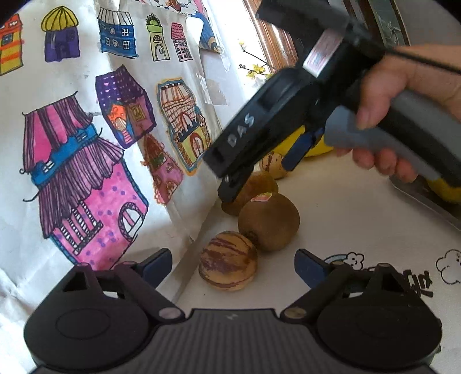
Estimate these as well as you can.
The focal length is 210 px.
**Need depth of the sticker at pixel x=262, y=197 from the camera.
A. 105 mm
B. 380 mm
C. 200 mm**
C

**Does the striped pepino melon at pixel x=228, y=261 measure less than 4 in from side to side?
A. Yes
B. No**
A

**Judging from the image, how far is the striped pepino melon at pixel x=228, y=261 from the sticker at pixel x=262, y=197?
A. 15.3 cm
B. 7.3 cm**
B

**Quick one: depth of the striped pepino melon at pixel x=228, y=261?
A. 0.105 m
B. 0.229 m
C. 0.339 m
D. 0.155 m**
D

